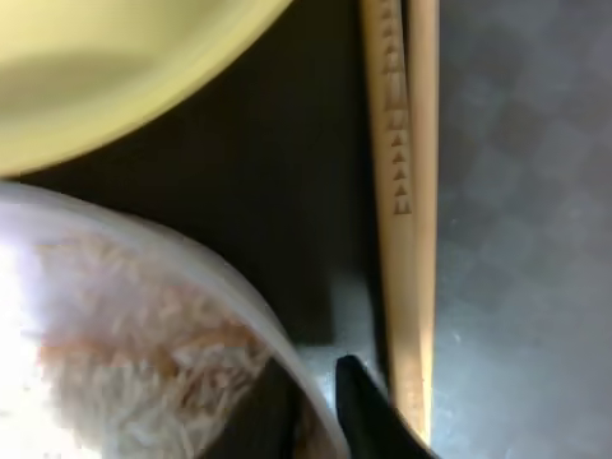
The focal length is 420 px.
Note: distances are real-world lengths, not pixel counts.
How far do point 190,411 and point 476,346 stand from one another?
0.244 feet

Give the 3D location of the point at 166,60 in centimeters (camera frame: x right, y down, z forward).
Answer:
(-3.0, -3.6, 8.9)

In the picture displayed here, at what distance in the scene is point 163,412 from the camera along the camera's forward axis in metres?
0.091

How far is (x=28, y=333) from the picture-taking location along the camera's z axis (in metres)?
0.092

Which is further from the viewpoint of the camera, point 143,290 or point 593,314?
point 593,314

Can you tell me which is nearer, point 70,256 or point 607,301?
point 70,256

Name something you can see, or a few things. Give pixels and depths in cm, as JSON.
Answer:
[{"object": "white bowl", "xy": [153, 318], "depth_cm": 9.1}, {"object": "rice-like scraps", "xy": [116, 344], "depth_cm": 9.2}, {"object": "chopsticks", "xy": [400, 191], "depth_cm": 8.9}]

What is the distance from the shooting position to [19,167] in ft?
0.297

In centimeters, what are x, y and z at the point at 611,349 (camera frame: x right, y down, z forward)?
(8.5, 3.3, 11.3)

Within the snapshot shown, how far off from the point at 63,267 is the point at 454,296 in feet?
0.306

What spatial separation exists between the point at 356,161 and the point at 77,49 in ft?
0.213

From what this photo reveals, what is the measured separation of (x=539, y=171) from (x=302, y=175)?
0.193 feet

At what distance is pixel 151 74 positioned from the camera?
3.51 inches

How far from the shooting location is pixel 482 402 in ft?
0.374

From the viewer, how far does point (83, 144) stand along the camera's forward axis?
0.302 feet

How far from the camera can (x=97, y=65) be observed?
0.288 feet

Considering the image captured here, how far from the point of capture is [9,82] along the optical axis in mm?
88
